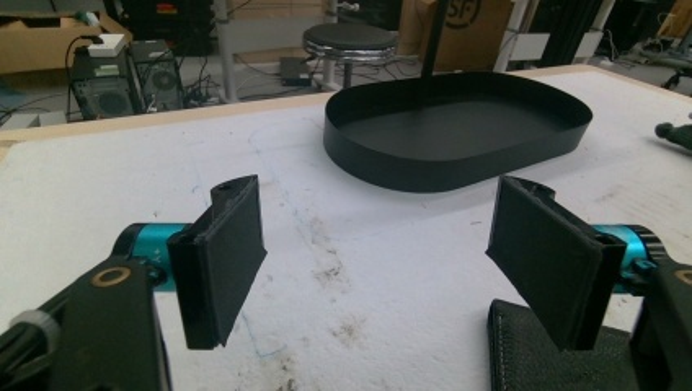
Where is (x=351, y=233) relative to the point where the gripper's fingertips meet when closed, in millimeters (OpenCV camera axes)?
(-6, 18, 122)

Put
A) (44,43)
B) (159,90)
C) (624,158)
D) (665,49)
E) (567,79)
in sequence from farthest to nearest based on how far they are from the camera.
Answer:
(665,49) → (44,43) → (159,90) → (567,79) → (624,158)

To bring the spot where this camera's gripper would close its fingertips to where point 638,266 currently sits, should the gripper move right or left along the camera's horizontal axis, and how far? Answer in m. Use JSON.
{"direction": "right", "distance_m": 0.052}

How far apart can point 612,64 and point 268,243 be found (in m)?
3.417

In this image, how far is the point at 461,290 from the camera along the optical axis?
205mm

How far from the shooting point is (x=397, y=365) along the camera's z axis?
166 millimetres

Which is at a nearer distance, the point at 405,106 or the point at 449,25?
the point at 405,106

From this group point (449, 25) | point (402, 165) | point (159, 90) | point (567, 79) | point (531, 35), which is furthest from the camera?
point (449, 25)

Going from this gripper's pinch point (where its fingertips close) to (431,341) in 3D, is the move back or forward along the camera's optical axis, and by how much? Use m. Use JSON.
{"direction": "forward", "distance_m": 0.064}

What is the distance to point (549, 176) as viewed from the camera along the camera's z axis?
12.27 inches

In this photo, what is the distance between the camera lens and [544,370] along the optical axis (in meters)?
0.160

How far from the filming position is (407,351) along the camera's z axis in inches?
6.80

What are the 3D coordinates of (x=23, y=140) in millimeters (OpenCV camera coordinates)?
(-272, -46, 296)

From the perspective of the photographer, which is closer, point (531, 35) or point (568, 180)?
point (568, 180)

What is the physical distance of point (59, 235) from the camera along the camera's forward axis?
0.215 m

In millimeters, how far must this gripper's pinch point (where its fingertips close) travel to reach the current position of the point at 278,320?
98

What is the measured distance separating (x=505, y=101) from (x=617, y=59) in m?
3.210

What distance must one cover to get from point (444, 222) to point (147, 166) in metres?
0.233

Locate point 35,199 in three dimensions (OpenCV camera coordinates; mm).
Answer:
(-212, 3, 239)

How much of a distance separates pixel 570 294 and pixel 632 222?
256mm

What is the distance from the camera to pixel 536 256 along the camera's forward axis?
8.8 cm

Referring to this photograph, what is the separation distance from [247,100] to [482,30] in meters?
1.572

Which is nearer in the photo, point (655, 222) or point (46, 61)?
point (655, 222)

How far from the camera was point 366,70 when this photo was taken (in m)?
2.450

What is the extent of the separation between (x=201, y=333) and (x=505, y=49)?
2.368 m

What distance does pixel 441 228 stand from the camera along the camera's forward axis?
246 mm

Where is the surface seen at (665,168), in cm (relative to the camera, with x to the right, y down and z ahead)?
(31.0, -2.6, 34.1)
